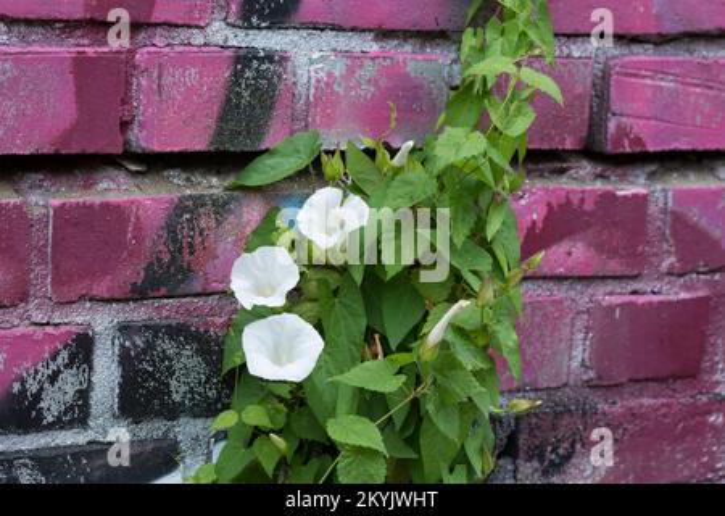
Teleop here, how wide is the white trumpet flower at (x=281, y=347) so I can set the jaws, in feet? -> 0.2
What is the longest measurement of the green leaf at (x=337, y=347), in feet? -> 0.4
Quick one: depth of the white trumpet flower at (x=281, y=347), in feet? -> 4.2
